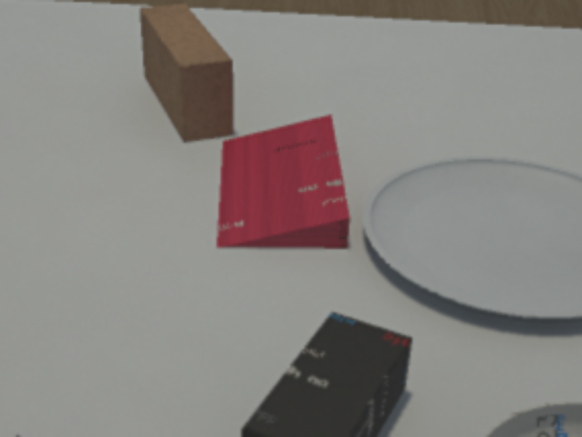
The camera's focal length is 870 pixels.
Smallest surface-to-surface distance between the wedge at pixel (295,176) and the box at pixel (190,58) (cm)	0.4cm
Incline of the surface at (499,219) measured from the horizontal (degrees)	0 deg
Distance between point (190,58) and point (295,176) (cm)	10.1cm
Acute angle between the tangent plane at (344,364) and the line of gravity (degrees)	90 deg
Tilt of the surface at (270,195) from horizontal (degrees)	15 deg
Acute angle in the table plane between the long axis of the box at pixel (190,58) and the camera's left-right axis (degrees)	69 deg
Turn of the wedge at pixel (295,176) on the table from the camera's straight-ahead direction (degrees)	3 deg
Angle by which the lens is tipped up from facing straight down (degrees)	59 deg
